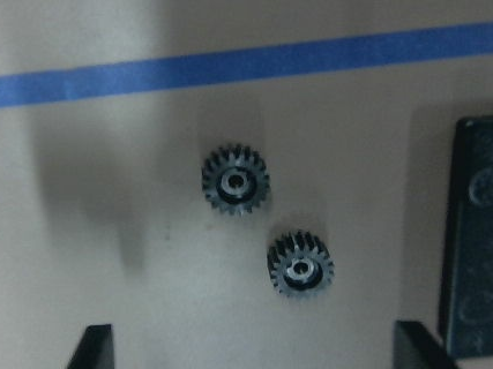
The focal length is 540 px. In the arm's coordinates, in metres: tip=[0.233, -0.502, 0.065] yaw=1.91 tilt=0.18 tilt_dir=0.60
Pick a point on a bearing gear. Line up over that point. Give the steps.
Bearing gear: at (236, 185)
Where the gripper would land: (240, 286)
Gap right in the picture ~ -0.002 m
Gap up in the picture ~ 0.041 m
Picture right, in the arm's axes = (cos(yaw), sin(yaw)) = (cos(1.91), sin(1.91)) = (-0.333, 0.943)
Picture up, in the arm's axes = (-sin(yaw), cos(yaw)) = (-0.943, -0.333)
Move = gap right * picture right + gap up * picture up = -0.002 * (-0.333, 0.943) + 0.041 * (-0.943, -0.333) = (-0.038, -0.016) m
Target = tip + move = (0.233, -0.502) + (-0.038, -0.016) = (0.195, -0.518) m
Length of the move = sqrt((-0.038)**2 + (-0.016)**2) = 0.041 m
Already lined up (within 0.02 m)? 0.041 >= 0.02, so no
